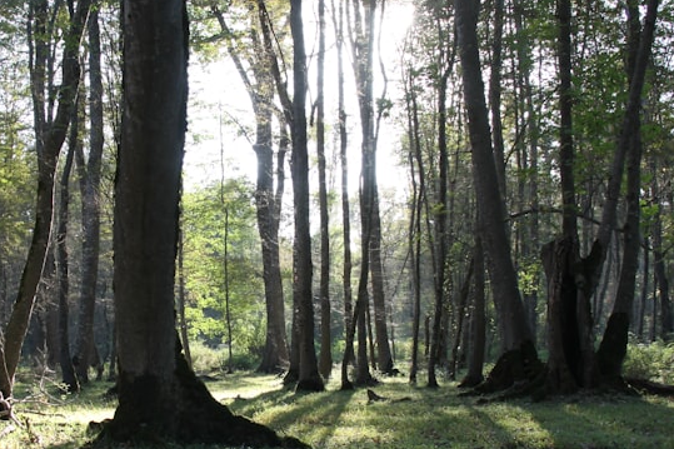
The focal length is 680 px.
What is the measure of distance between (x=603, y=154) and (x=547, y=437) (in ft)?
26.8

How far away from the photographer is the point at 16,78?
22.9 m

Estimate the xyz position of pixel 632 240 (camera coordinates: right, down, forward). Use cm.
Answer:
(533, 35, 1324)

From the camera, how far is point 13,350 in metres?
10.6

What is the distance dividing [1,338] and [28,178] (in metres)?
21.5

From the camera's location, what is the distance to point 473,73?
558 inches

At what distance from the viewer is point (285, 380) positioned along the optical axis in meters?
18.5

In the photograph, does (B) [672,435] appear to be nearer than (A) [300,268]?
Yes

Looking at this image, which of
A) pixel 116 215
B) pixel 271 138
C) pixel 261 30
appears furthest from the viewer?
pixel 271 138

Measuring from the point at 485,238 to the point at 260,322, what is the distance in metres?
26.9

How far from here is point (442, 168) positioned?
18691 millimetres

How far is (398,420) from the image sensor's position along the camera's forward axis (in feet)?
33.1

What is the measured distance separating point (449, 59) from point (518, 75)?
5216 millimetres

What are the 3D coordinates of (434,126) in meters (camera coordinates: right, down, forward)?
(3.26, -3.27, 24.60)

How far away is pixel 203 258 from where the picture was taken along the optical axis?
33.7m

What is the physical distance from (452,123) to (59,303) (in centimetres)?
1559

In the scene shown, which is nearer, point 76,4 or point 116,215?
point 116,215

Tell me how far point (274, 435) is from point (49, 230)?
5.13 meters

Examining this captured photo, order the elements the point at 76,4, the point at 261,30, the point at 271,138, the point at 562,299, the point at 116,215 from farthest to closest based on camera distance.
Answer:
the point at 271,138 > the point at 261,30 > the point at 76,4 > the point at 562,299 > the point at 116,215

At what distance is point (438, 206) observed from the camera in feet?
54.6

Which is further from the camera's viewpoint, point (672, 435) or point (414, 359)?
point (414, 359)

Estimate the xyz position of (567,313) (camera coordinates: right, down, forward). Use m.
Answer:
(3.94, 1.58, 12.27)

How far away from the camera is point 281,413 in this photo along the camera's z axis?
1157 cm
